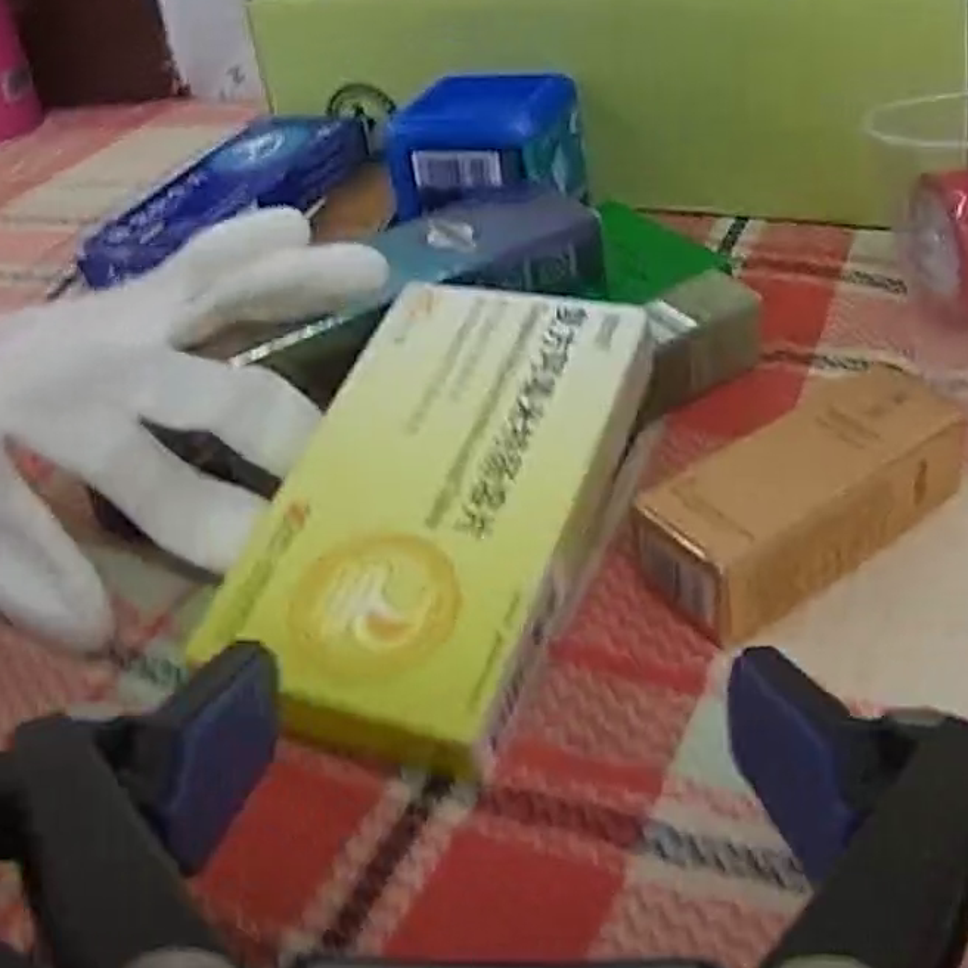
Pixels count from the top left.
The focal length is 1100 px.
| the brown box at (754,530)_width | 3.7 cm |
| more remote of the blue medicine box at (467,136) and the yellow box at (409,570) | The blue medicine box |
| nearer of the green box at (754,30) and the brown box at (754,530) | The brown box |
